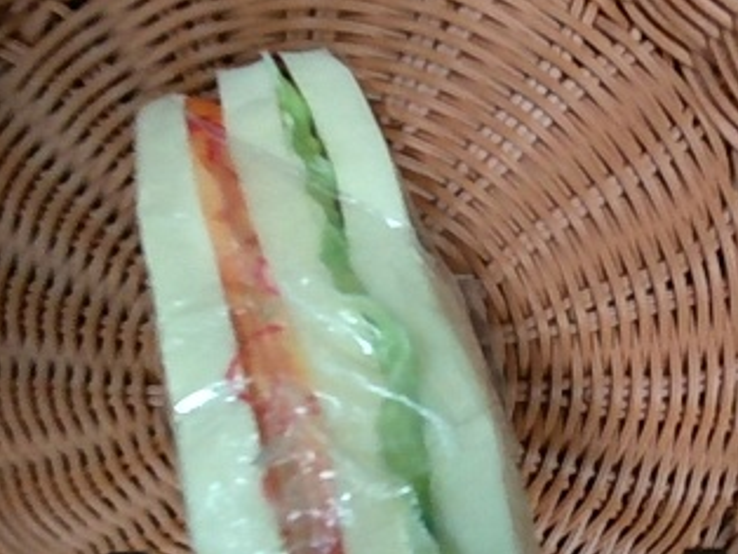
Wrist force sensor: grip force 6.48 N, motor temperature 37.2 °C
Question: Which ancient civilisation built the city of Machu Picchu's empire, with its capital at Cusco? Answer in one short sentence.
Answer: The Inca civilisation had its capital at Cusco and built Machu Picchu.

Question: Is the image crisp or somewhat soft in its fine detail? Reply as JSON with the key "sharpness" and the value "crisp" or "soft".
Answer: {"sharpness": "soft"}

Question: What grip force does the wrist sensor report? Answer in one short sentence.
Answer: The reported grip force is 6.48 N.

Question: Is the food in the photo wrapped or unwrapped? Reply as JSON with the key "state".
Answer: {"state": "wrapped"}

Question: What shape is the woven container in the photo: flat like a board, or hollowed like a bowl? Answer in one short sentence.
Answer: It is hollowed like a bowl.

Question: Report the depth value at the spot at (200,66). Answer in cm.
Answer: About 22.1 cm

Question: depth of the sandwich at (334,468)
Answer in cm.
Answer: About 14.1 cm

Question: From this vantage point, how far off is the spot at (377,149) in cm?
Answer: About 18.4 cm

